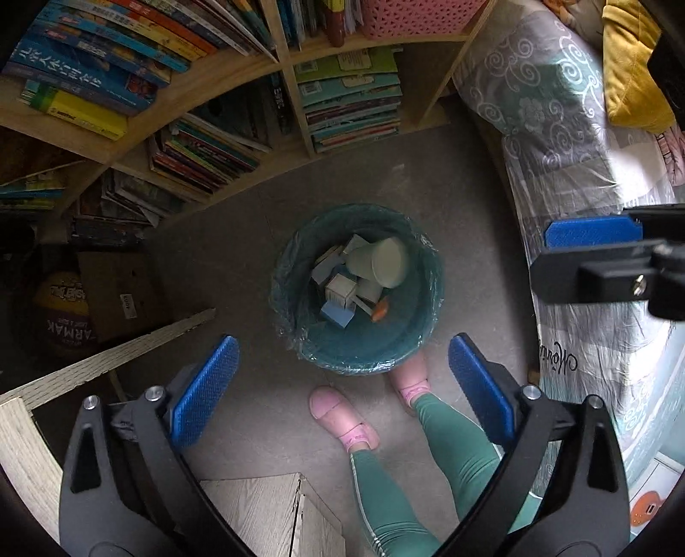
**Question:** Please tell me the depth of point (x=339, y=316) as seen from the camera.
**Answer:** 525 millimeters

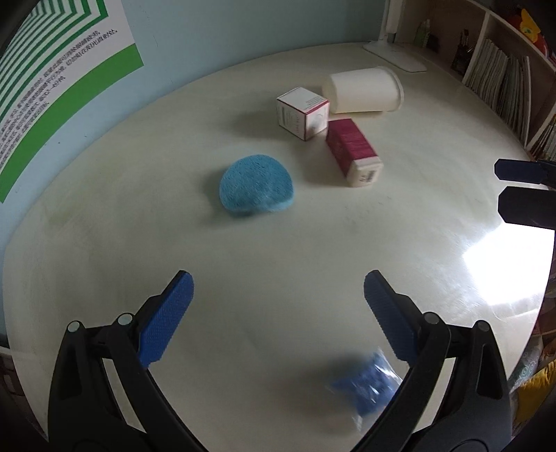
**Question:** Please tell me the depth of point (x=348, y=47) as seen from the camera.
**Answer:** 377 millimeters

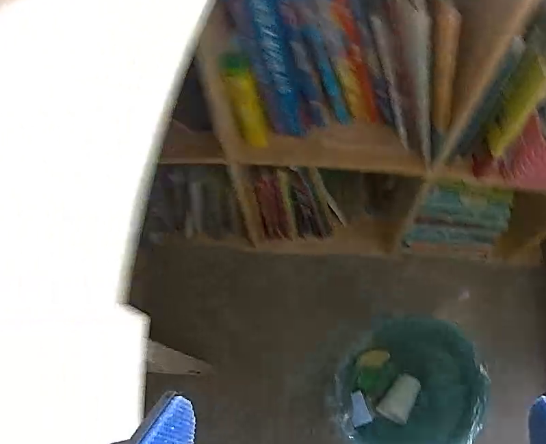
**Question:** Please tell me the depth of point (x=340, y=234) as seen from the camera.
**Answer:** 935 millimeters

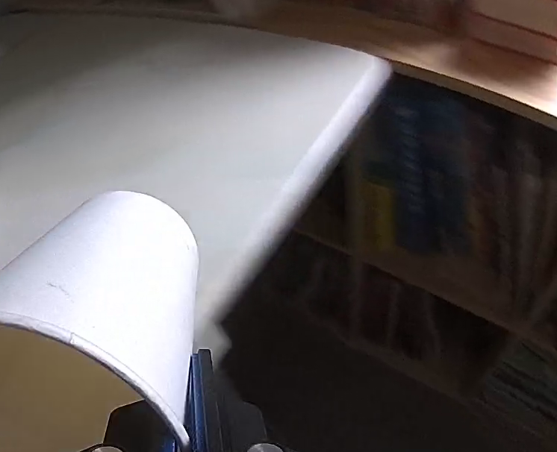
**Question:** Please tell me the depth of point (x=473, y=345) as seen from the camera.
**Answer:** 957 millimeters

